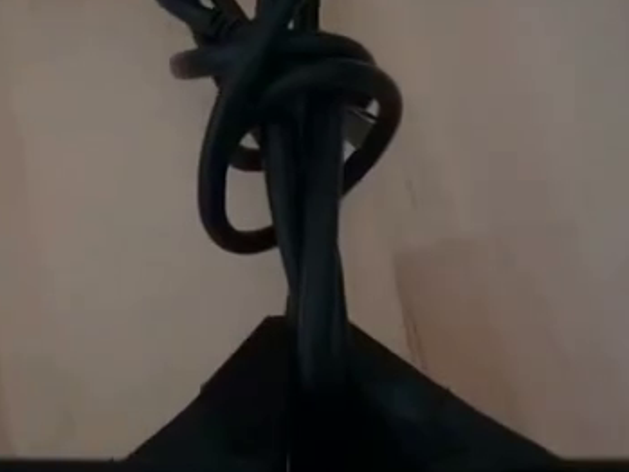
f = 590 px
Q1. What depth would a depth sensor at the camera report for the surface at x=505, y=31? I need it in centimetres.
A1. Somewhere near 16.0 cm.

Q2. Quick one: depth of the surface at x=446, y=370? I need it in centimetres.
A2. I'd say 14.8 cm.

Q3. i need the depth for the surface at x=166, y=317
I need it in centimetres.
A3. 15.1 cm.

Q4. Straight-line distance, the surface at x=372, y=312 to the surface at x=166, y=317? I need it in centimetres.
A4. Best guess: 5.4 cm.

